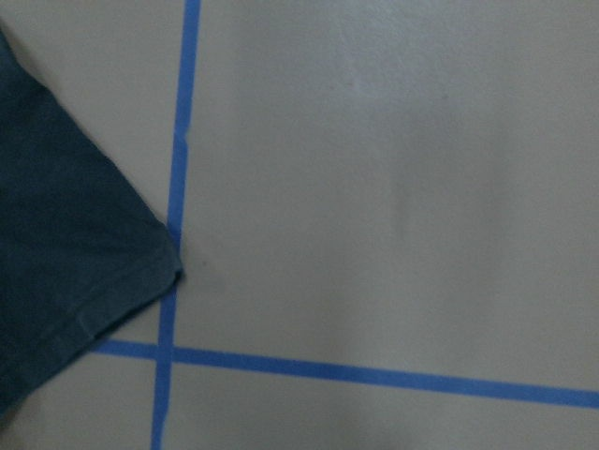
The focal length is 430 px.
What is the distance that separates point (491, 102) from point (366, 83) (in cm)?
7.3

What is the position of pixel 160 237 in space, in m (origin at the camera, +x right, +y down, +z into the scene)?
(-0.085, 0.009, 0.263)

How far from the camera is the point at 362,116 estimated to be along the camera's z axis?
253 millimetres

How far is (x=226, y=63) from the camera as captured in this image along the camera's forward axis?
260 mm

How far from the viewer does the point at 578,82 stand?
0.799 feet

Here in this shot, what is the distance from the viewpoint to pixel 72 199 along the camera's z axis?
10.57 inches

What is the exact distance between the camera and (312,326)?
10.10 inches

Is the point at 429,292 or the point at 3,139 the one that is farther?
the point at 3,139

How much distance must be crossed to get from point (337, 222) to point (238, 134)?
7.9 centimetres

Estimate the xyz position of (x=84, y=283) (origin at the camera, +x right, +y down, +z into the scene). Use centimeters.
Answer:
(-13.2, 3.7, 26.4)

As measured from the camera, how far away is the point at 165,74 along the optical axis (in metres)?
0.263

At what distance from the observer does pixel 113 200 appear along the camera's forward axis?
0.876 ft

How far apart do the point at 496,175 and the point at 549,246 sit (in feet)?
0.165

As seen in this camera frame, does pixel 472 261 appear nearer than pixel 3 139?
Yes

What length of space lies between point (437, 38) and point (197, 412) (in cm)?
26.2

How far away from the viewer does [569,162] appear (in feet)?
0.808

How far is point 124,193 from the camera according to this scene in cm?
26.6

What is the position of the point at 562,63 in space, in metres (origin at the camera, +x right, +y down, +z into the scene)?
(0.148, -0.090, 0.243)

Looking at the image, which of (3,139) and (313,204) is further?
(3,139)

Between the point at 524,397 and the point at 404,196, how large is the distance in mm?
133

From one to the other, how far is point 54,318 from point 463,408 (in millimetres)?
249
